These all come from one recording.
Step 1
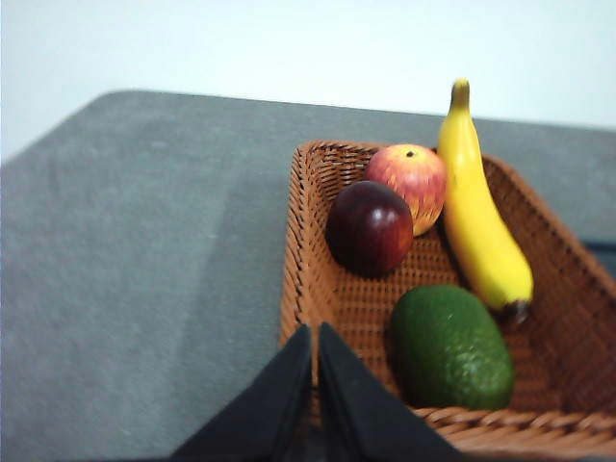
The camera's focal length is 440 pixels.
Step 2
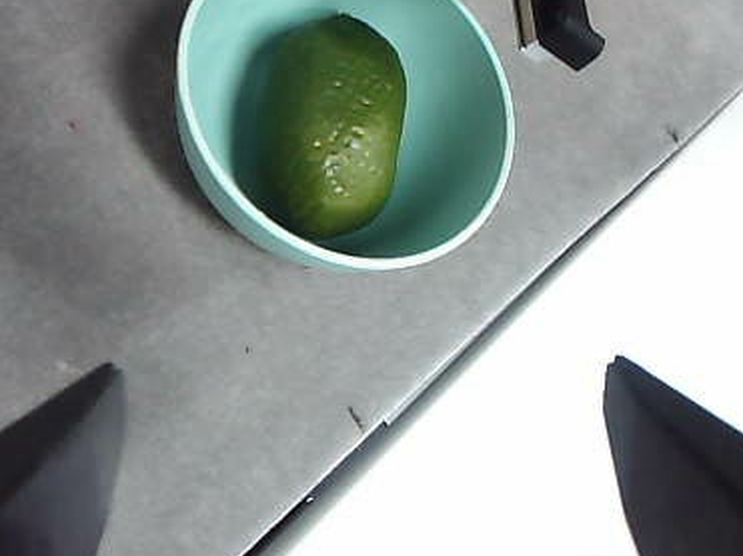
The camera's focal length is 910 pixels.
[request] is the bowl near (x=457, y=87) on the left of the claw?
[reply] no
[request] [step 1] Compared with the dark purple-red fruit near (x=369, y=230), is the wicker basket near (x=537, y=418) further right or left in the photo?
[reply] right
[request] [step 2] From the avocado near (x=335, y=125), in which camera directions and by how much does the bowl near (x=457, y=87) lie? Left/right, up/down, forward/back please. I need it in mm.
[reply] 44 to the right, then 16 up, then 40 forward
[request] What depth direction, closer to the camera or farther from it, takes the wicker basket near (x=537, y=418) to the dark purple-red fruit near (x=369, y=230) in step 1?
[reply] farther
